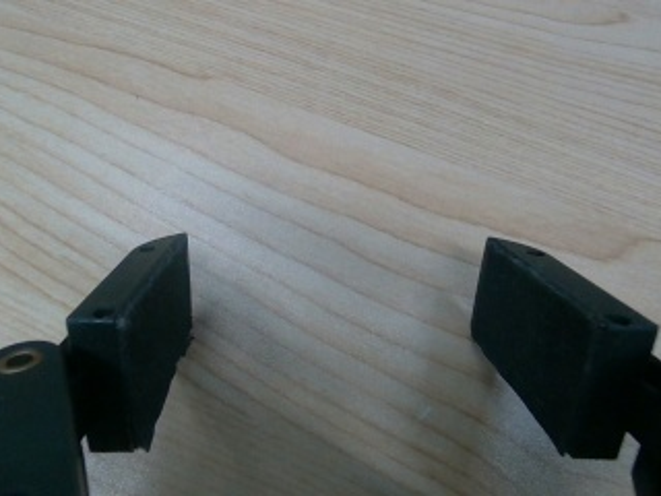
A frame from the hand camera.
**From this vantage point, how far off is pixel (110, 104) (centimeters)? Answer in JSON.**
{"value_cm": 13.5}

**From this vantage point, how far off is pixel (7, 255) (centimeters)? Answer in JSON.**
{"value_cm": 10.8}

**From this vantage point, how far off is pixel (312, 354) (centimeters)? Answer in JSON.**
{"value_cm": 10.4}

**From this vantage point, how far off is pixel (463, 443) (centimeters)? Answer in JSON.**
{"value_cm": 9.8}

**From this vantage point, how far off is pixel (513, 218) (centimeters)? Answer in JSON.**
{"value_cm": 12.8}

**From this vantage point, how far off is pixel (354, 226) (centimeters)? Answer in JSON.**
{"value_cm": 12.2}

